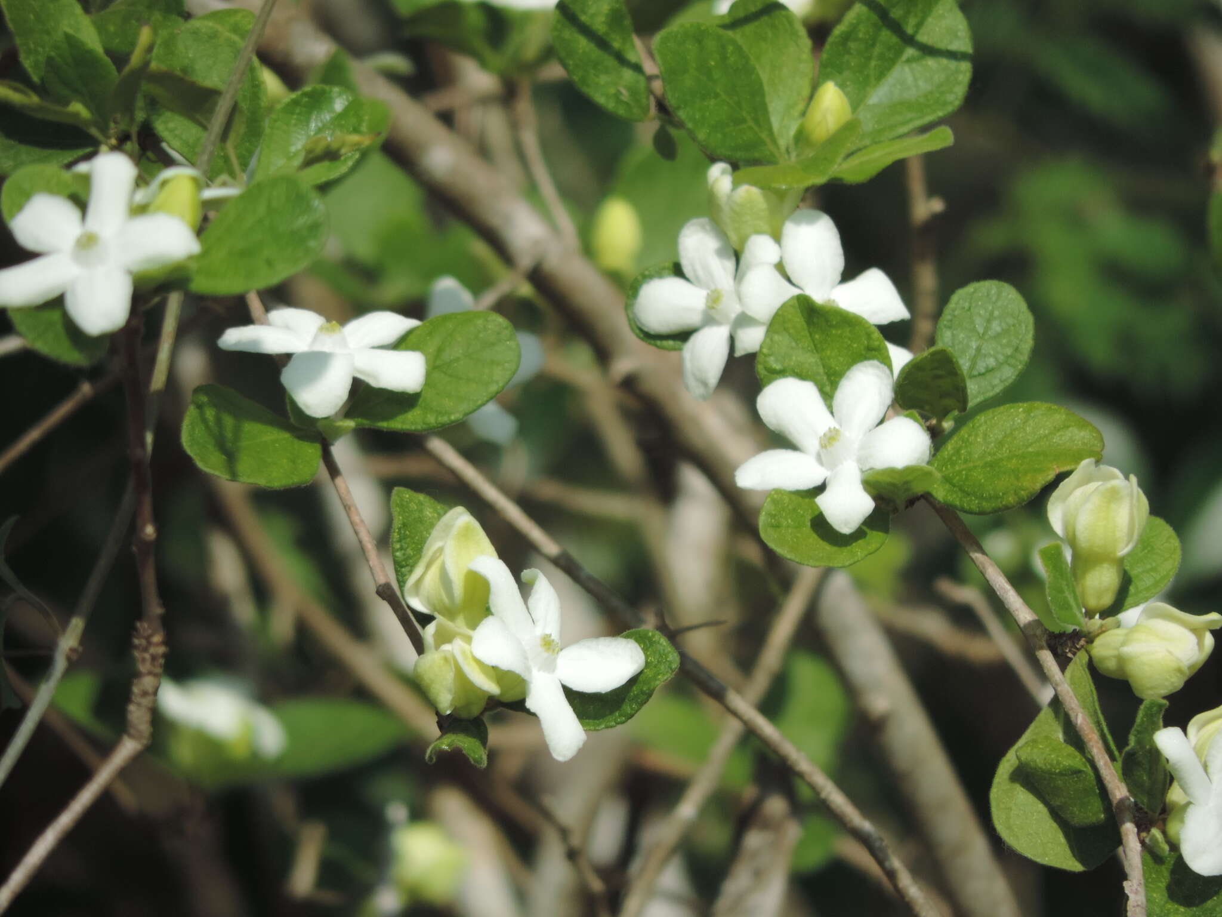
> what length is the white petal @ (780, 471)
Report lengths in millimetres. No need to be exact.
14 millimeters
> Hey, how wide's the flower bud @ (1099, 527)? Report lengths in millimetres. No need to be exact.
14 millimeters
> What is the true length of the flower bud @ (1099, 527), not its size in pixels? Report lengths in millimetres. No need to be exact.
24 millimeters
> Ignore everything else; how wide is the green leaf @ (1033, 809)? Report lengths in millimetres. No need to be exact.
19 millimeters
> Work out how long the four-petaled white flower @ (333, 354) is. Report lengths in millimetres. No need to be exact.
33 millimeters
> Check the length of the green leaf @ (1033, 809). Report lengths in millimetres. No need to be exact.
33 millimeters
